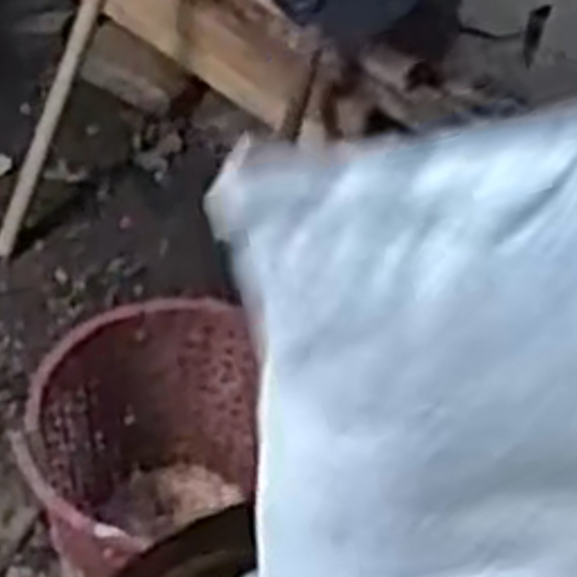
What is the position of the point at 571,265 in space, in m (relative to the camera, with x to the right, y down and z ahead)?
(0.067, -0.006, 0.359)

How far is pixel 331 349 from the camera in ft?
1.234

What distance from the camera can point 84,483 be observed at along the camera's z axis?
61.73 inches

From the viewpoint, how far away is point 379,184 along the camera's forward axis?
1.154ft

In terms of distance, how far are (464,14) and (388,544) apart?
1.427 metres

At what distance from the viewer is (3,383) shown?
5.573 ft

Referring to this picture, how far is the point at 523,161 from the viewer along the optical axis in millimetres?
355

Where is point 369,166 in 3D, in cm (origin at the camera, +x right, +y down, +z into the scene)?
(1.9, -2.9, 35.2)

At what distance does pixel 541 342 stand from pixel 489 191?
4.0cm

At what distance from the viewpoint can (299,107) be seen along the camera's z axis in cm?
189.8

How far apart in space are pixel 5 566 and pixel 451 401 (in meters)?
1.240

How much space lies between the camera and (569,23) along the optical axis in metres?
1.776

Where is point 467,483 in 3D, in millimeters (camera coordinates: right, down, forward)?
(48, 52, 407)

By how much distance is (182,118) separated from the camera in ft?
6.487

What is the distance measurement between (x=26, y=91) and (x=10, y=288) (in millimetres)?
337

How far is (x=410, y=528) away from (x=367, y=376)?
0.247 ft

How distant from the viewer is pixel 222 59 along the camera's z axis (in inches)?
75.94
